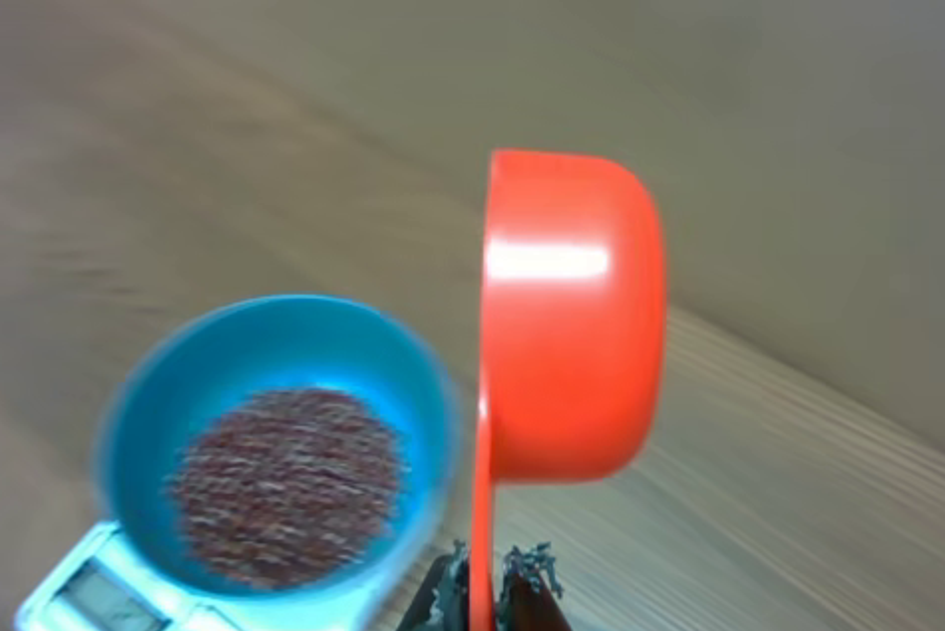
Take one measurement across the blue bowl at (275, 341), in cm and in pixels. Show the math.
Actual size: about 17.3 cm
Edges: (98, 446), (456, 446)
Size in pixels = 456 - 98 = 358 px
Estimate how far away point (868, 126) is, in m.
0.353
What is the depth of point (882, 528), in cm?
42.4
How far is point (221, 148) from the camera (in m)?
0.589
